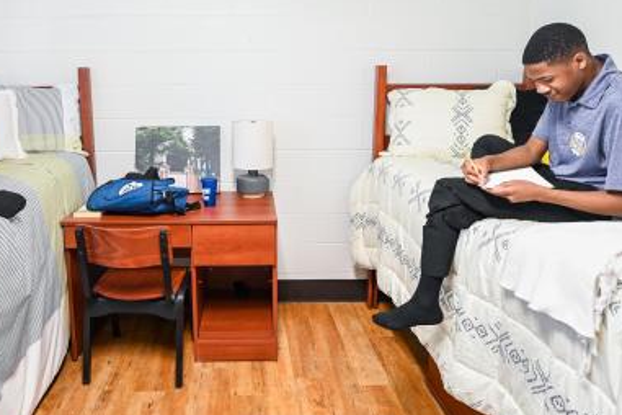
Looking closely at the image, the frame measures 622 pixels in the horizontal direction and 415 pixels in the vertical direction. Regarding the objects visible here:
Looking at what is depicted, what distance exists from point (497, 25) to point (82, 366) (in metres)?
2.62

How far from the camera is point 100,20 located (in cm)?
256

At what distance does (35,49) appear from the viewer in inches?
99.2

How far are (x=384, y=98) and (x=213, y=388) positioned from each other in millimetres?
1627

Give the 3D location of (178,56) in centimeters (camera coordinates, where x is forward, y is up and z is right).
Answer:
(267, 79, -70)

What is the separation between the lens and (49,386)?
6.65 feet

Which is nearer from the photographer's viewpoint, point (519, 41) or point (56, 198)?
point (56, 198)

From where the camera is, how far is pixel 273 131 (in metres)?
2.81

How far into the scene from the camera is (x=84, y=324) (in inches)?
82.8

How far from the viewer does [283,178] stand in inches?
114

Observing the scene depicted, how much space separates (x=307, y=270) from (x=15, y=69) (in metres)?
1.90

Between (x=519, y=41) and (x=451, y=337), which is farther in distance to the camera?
(x=519, y=41)

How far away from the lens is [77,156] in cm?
254

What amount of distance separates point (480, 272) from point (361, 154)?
1.41m

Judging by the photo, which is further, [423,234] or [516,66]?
[516,66]

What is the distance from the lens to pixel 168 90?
2.69 meters

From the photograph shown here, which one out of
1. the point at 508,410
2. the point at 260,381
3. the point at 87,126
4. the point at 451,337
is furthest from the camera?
the point at 87,126

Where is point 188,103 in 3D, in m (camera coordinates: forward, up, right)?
(2.72, 0.55, -0.65)

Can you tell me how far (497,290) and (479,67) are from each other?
175 cm

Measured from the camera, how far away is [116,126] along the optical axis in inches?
106

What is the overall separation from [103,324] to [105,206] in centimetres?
67

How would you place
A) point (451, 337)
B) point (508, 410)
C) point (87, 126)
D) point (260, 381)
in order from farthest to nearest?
point (87, 126) → point (260, 381) → point (451, 337) → point (508, 410)

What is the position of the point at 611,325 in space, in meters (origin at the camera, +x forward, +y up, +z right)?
(1.16, -0.22, 0.57)
